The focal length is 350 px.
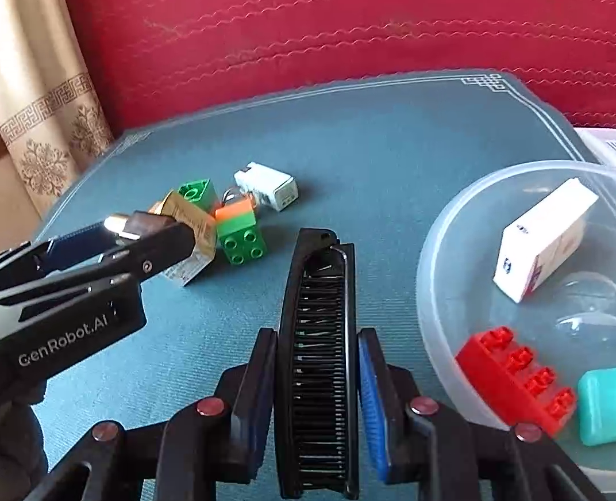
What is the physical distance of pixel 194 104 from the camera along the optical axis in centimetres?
68.5

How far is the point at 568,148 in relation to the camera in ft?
0.952

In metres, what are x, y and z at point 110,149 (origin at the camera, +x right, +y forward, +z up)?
(-0.408, 0.627, 0.208)

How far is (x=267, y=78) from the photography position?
2.097 ft

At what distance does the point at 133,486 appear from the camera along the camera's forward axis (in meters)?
0.061

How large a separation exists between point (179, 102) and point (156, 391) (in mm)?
658

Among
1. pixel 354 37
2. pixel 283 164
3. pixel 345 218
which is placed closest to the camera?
pixel 345 218

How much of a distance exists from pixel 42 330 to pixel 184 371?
0.144m

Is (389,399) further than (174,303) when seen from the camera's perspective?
No

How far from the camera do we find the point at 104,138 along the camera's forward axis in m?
0.670

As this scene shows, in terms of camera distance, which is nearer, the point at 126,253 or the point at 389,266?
the point at 126,253

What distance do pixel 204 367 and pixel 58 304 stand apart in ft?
0.430

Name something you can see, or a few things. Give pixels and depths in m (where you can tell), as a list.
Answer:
- clear plastic bowl (437, 230)
- white carton (543, 238): 0.155 m
- red brick (515, 388): 0.122 m
- teal cloth-covered table (380, 144): 0.367 m
- black comb (316, 362): 0.110 m

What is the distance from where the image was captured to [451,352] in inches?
5.71

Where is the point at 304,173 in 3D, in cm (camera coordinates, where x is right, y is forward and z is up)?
(-0.4, 35.5, 7.8)

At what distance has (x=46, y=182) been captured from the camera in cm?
60.3

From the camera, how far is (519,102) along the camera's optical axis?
0.383 meters

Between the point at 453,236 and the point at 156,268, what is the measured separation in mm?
163
